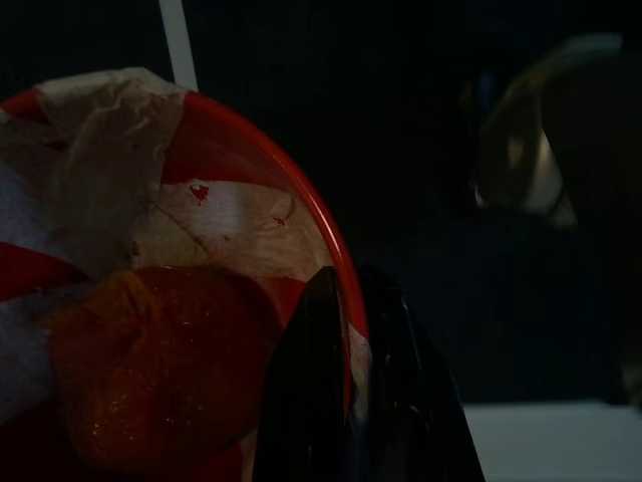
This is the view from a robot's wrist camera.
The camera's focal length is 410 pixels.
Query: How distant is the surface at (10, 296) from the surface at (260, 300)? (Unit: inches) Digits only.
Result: 3.0
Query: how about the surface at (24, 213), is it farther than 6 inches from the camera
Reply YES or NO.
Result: NO
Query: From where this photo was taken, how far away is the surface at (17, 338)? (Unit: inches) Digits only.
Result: 5.0
